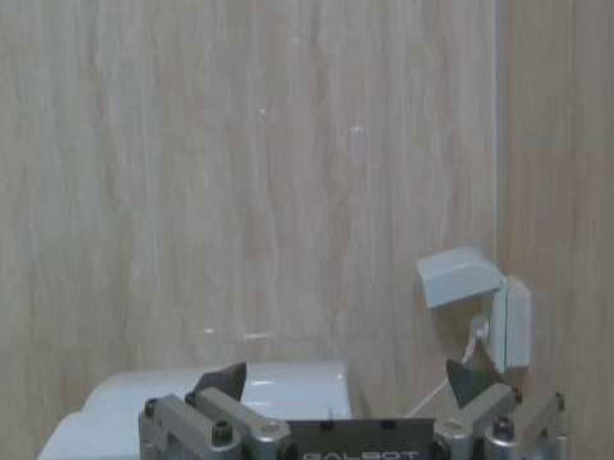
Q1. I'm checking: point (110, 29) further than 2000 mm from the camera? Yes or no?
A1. No.

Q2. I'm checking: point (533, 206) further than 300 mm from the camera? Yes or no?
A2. Yes.

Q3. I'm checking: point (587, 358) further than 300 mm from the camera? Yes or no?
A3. Yes.

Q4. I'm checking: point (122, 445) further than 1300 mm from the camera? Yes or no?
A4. No.

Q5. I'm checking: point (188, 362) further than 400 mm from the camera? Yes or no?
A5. Yes.

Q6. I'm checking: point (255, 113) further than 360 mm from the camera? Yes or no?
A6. Yes.

